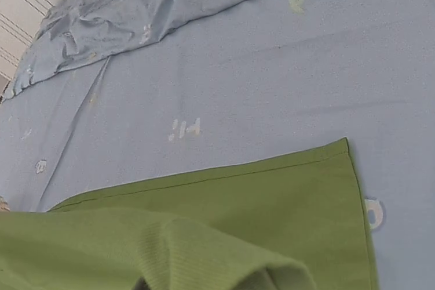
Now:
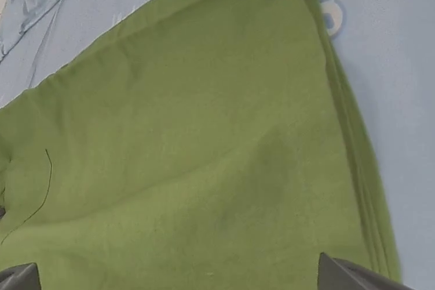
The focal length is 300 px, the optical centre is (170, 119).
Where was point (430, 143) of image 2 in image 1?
out of view
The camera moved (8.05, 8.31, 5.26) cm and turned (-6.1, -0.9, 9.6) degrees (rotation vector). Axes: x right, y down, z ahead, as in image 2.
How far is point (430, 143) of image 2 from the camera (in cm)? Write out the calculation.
Same point in image 1: out of view, so can't triangulate
Estimated depth ≈ 9.9 cm
